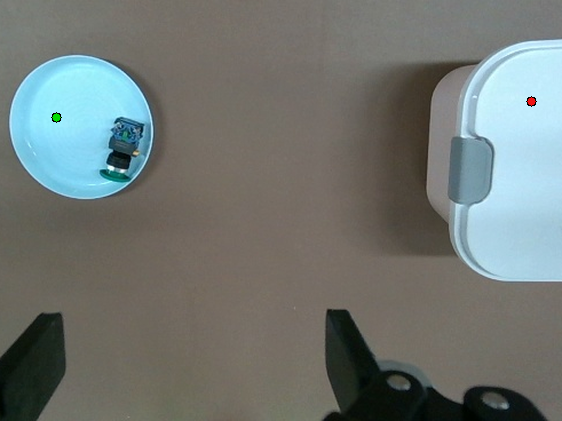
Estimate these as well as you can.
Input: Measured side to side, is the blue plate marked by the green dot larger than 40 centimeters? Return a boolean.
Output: False
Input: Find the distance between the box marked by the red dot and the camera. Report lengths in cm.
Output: 40.4 centimeters
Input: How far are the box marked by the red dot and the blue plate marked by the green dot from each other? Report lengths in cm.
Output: 53.2 centimeters
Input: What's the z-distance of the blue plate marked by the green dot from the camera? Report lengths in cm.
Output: 57.8 centimeters
